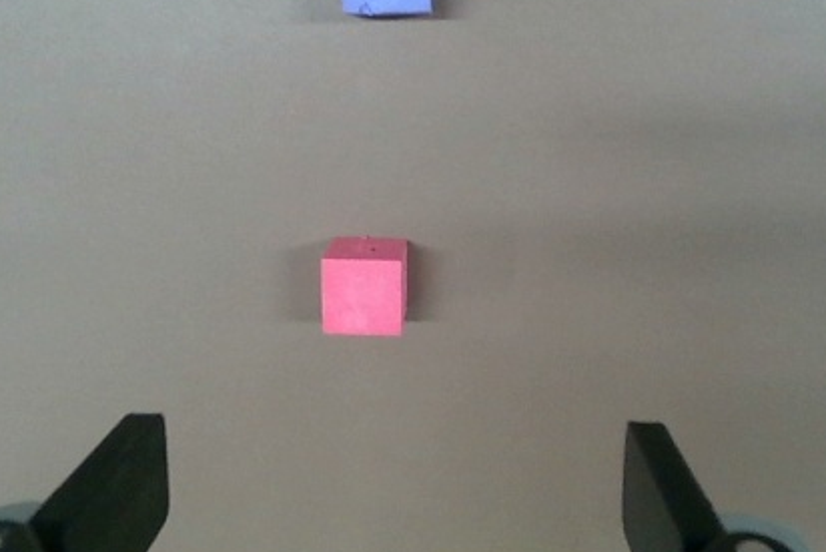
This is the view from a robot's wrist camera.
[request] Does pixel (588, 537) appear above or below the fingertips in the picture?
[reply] Below.
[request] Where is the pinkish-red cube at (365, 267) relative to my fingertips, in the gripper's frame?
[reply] 5.0 cm left; 4.6 cm down; 41.2 cm forward.
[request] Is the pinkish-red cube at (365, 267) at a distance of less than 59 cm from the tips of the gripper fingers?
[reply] Yes.
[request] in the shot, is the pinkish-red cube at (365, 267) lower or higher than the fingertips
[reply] Higher.
